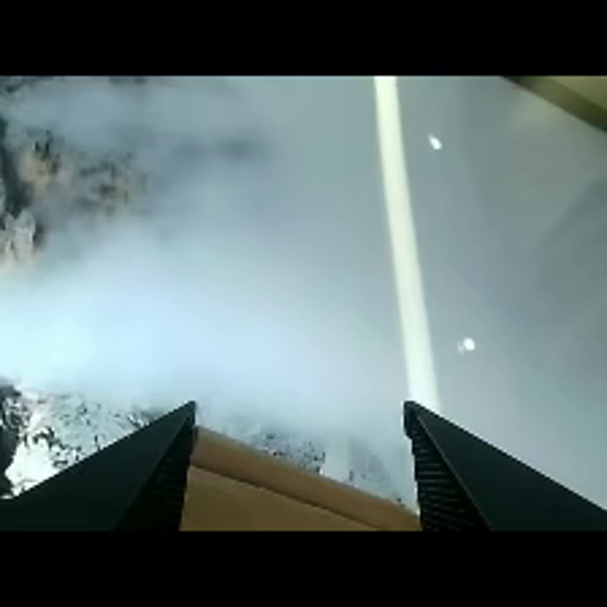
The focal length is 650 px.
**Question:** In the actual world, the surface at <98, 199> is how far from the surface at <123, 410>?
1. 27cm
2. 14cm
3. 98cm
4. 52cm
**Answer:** 2

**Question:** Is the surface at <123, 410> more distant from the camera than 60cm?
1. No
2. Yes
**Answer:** 1

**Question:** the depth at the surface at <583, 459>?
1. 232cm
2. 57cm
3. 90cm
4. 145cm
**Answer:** 2

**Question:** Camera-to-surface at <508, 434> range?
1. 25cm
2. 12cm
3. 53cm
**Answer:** 3

